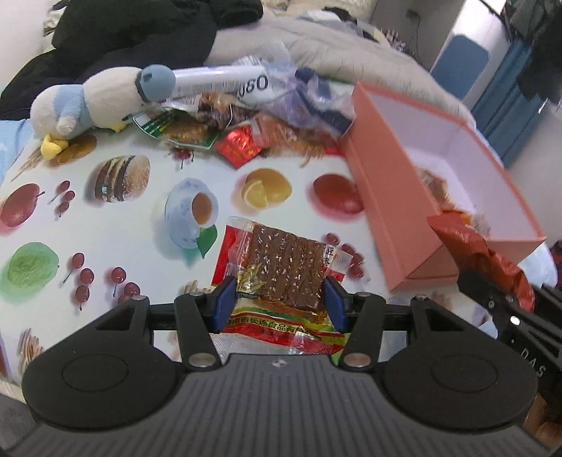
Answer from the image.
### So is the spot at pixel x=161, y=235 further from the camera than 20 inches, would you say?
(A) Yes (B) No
B

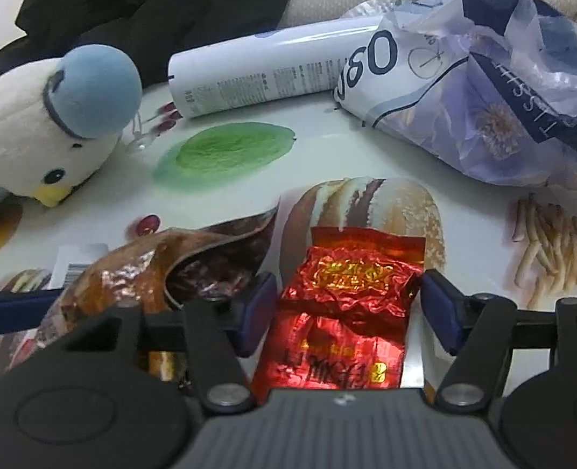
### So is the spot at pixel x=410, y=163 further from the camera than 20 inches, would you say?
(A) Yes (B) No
B

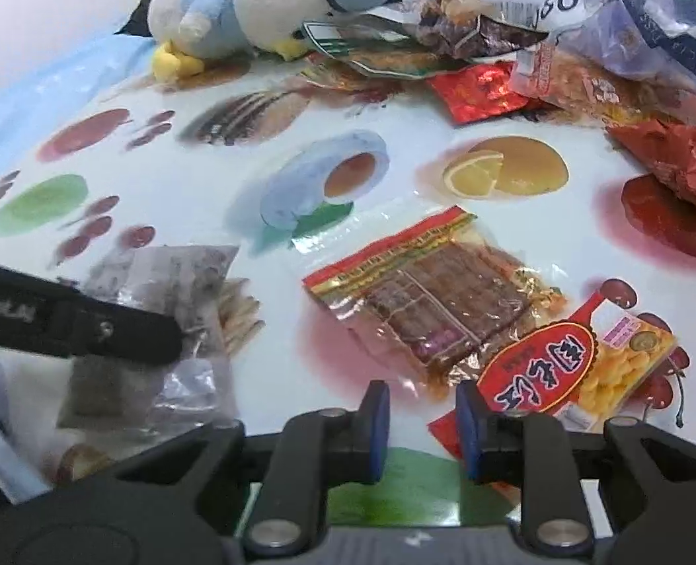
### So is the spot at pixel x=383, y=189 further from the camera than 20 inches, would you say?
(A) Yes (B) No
B

